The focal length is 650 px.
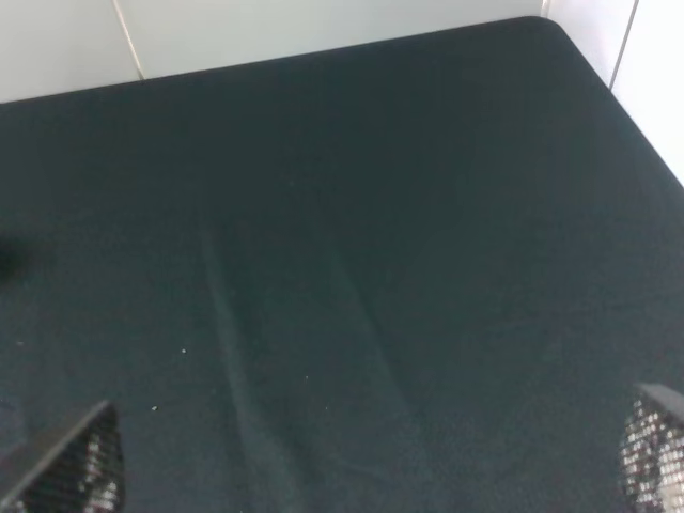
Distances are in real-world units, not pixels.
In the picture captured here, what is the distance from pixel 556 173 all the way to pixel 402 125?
14.1cm

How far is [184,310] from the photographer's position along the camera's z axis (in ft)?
1.522

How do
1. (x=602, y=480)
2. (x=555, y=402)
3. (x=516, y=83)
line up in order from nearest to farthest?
1. (x=602, y=480)
2. (x=555, y=402)
3. (x=516, y=83)

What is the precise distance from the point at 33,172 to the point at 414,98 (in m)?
0.345

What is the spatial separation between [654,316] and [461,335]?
12.8cm

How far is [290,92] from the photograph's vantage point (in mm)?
629

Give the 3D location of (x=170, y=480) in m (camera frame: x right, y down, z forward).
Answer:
(-0.101, 0.130, 0.384)

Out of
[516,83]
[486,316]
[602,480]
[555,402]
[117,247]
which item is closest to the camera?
[602,480]

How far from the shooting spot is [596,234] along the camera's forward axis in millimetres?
486

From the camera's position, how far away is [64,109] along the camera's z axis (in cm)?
62.6

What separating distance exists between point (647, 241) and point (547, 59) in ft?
0.787

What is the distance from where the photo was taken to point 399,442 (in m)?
0.391

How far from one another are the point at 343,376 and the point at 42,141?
37.2cm

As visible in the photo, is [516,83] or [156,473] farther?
[516,83]

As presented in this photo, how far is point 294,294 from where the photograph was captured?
0.468m

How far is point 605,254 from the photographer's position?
47.4cm

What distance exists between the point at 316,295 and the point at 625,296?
213 mm

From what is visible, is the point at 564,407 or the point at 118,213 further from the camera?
the point at 118,213

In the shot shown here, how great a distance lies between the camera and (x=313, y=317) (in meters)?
0.454

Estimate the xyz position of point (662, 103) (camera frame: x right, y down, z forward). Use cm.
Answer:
(25.9, -12.6, 53.7)

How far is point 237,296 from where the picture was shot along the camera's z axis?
46.9cm

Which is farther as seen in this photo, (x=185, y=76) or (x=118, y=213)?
(x=185, y=76)

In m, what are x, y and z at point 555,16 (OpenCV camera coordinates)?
(0.218, -0.249, 0.678)
